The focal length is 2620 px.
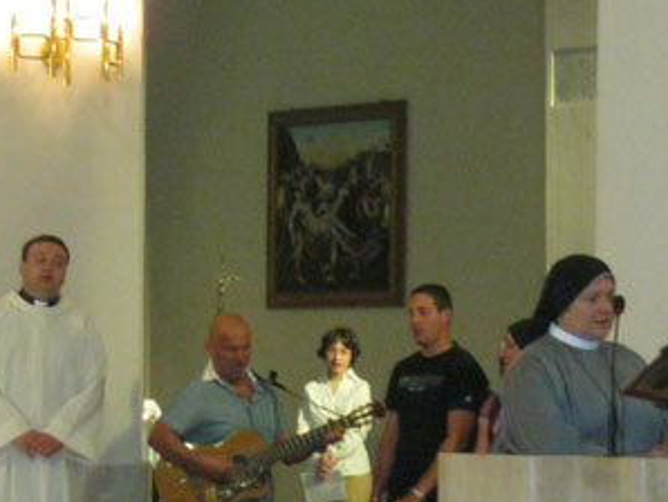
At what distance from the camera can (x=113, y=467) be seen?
1139 cm

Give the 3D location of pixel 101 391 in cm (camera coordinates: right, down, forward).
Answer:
(-97, 59, 1097)

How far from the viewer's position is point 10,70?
11.3 m

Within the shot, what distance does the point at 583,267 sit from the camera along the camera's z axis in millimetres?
7273

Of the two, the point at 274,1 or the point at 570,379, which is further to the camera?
the point at 274,1

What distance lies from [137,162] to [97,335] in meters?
1.02

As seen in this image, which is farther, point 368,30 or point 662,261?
point 368,30

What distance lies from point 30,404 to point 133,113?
5.10 ft

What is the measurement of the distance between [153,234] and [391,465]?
707 cm

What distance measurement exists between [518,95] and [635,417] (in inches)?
332

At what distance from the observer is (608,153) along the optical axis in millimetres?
8321

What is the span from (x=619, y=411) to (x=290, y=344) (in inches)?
364

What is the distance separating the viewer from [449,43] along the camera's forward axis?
16044 millimetres

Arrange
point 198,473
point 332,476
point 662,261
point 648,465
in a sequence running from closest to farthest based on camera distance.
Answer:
point 648,465, point 662,261, point 198,473, point 332,476

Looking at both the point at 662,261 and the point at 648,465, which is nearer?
the point at 648,465

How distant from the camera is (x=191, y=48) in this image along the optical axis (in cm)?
1753

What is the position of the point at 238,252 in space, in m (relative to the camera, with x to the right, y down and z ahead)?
(-0.62, 0.01, 17.00)

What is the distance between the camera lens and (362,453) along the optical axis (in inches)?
584

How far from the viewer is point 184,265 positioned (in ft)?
56.8

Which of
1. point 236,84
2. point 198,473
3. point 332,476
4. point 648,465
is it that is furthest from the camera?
point 236,84

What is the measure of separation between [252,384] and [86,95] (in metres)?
1.63

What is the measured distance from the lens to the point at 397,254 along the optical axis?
52.4 feet

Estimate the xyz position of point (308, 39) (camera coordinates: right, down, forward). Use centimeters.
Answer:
(-17, -135, 1685)
